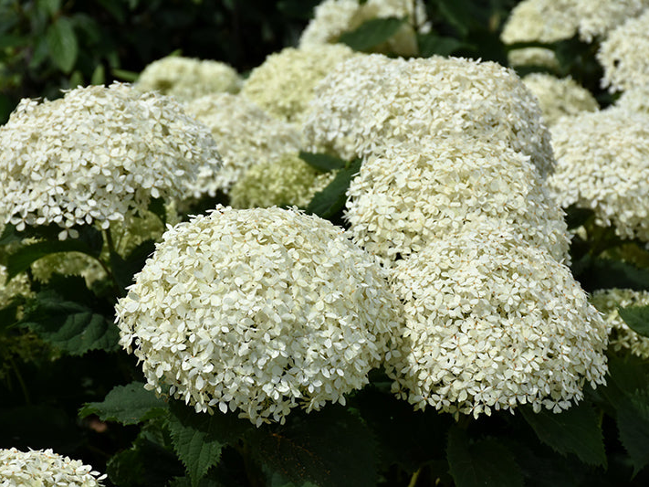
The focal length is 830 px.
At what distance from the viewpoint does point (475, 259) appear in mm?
2391

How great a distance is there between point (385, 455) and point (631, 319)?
36.1 inches

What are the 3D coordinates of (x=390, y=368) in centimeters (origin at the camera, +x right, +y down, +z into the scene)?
(18, 35, 233)

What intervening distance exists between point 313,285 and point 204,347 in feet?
1.08

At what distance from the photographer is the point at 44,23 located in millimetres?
6758

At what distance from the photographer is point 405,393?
7.80ft

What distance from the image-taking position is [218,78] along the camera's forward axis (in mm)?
5690

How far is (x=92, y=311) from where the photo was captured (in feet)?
9.38

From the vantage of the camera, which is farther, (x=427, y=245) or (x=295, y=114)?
(x=295, y=114)

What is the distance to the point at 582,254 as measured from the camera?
369 centimetres

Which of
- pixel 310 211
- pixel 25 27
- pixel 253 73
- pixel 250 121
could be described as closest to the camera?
pixel 310 211

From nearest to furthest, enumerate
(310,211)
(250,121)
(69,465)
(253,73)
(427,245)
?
(69,465), (427,245), (310,211), (250,121), (253,73)

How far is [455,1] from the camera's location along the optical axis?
4831 millimetres

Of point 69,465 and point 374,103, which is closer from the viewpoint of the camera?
point 69,465

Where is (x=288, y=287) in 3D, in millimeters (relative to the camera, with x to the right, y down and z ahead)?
(-93, 114, 2167)

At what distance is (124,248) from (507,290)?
1.60 meters

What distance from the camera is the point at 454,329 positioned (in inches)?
89.4

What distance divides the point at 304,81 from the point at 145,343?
105 inches

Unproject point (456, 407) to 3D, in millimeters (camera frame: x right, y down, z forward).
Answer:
(367, 454, 2301)

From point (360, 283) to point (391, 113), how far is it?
973 mm

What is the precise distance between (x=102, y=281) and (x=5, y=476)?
4.66ft

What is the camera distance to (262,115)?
4116 millimetres

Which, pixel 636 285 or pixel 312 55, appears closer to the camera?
pixel 636 285
